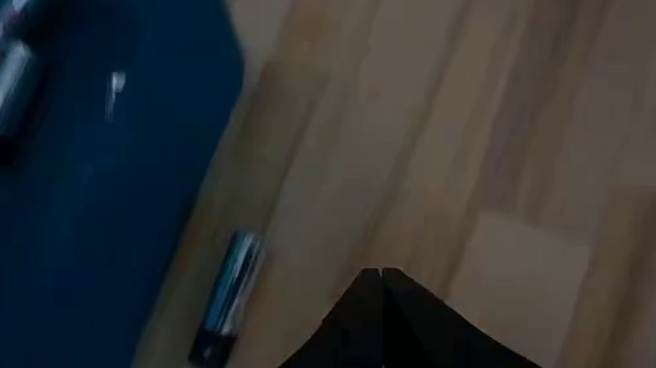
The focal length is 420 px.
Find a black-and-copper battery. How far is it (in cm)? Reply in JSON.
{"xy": [217, 334], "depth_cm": 14.6}
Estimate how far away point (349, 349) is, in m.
0.06
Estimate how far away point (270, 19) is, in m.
0.17
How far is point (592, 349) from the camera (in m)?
0.14
